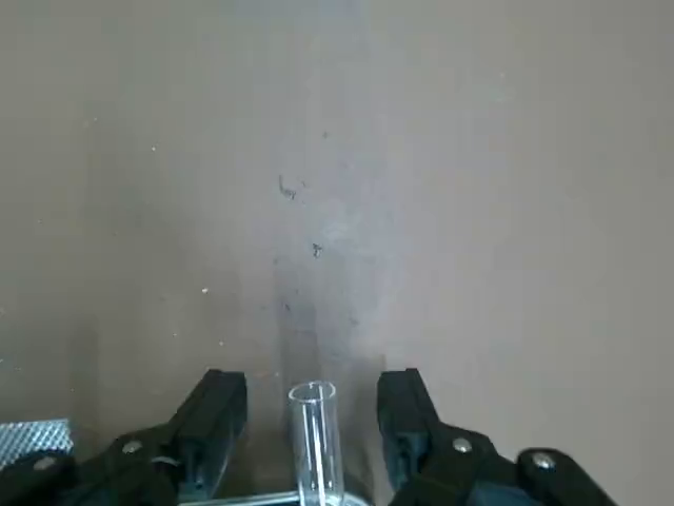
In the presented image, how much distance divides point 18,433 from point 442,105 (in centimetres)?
24.2

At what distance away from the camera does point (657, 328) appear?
8.40 inches

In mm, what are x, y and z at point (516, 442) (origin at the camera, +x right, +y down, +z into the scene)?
(87, 91, 200)

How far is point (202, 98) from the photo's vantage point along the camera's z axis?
0.212 meters

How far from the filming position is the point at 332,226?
20.8 centimetres

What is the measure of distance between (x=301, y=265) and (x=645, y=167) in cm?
19.9

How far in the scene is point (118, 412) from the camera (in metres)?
0.188

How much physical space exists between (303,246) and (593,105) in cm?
18.2

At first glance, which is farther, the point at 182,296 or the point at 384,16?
the point at 384,16

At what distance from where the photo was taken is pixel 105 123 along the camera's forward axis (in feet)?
0.675

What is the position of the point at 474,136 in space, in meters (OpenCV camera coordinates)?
(0.073, -0.066, 0.221)

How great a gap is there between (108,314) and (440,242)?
16.7cm

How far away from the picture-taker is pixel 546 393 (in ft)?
0.669

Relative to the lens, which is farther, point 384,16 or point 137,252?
point 384,16

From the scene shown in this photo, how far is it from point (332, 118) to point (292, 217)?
0.058 m

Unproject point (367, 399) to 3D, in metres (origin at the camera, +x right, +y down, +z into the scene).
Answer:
(0.013, 0.069, 0.197)

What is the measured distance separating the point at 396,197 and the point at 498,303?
0.248 feet

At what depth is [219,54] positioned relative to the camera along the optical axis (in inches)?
8.49

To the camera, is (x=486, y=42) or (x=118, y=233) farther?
(x=486, y=42)

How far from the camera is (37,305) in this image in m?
0.191

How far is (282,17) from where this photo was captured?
22.2 centimetres
